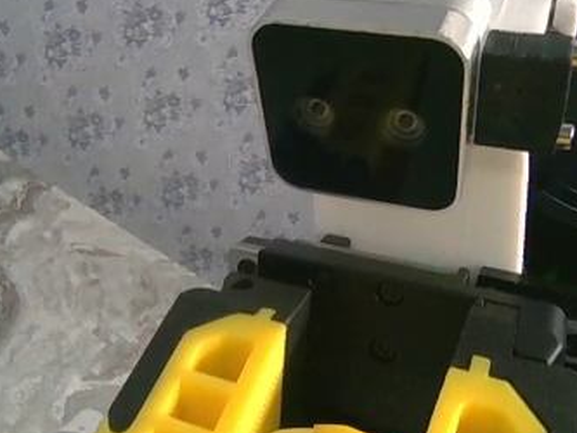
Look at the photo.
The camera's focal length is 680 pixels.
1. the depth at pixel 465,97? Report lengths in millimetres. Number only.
124
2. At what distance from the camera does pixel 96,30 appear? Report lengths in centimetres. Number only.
66.6
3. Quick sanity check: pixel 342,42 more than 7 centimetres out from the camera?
Yes
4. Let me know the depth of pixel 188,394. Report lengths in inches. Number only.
5.2
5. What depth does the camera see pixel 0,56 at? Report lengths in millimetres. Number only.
691
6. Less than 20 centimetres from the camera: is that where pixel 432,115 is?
Yes
